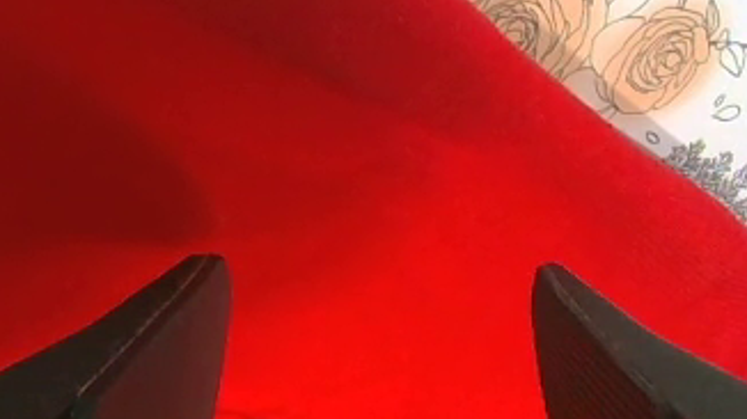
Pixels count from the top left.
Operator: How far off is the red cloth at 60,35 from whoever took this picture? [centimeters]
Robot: Estimated at 12 cm.
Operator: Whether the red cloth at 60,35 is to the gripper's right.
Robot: No.
